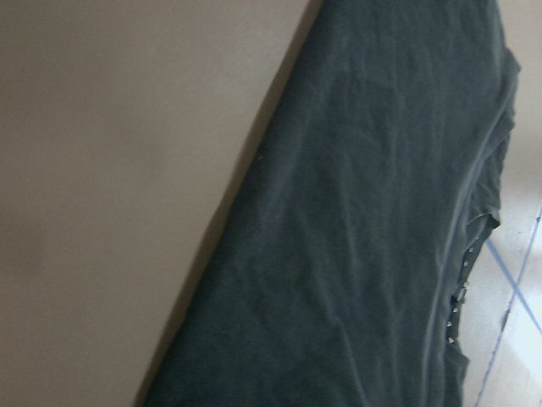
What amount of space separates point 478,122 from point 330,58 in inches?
11.00

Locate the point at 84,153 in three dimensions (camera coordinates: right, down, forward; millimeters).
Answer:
(-92, -26, 194)

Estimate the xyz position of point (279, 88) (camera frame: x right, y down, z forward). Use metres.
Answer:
(0.006, -0.080, 0.269)

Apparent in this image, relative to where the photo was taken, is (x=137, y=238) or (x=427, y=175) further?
(x=427, y=175)

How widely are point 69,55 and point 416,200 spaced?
0.337 metres

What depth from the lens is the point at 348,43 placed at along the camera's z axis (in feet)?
1.013

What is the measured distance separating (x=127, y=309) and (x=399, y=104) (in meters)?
0.289

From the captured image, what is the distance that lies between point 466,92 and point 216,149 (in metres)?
0.346

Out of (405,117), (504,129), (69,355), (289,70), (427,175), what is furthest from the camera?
(504,129)

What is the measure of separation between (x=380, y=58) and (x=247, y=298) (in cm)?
23.1

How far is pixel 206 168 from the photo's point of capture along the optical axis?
0.787 ft

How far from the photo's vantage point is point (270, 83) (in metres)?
0.264

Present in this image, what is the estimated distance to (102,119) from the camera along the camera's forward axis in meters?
0.198

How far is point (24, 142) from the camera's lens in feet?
0.582

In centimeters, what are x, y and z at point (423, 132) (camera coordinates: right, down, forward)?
(15.4, -7.4, 40.0)

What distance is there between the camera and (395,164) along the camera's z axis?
1.228 feet

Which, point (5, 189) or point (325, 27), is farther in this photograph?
point (325, 27)

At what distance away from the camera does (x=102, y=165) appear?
0.657ft

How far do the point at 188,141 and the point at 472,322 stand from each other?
1.647ft

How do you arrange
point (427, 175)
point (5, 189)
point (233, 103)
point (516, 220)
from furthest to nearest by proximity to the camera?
1. point (516, 220)
2. point (427, 175)
3. point (233, 103)
4. point (5, 189)

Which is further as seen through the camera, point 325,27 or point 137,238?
point 325,27

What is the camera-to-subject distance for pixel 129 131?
0.681 ft

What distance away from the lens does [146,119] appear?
0.699 ft
